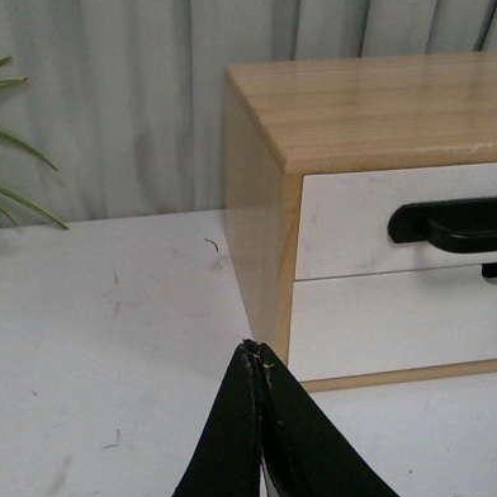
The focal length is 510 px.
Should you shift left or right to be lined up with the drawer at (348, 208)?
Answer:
Right, I think.
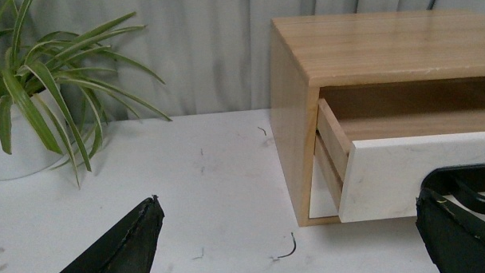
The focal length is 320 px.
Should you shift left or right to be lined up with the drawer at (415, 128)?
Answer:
Right, I think.
